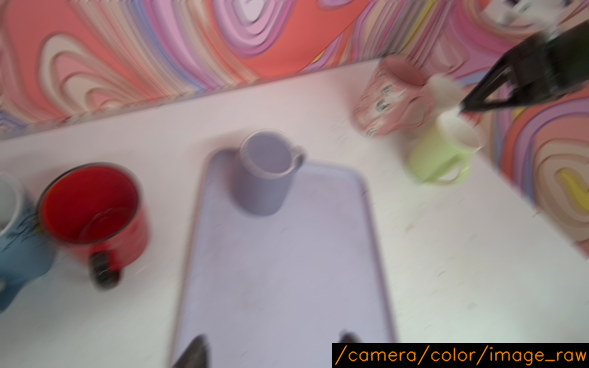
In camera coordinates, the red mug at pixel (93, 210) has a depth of 30.4 cm.
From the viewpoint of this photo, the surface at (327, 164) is 47.5 cm away.
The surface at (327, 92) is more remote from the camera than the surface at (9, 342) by 37.8 cm.
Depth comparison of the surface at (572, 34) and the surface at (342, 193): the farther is the surface at (342, 193).
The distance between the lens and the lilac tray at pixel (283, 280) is 34.7 cm.
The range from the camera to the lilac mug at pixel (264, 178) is 32.7 cm.
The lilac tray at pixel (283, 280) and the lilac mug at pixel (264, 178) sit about 13.1 cm from each other.
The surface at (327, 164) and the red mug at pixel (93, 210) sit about 35.3 cm from each other.
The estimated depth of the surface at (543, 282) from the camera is 48.0 cm.
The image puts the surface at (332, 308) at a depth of 34.7 cm.
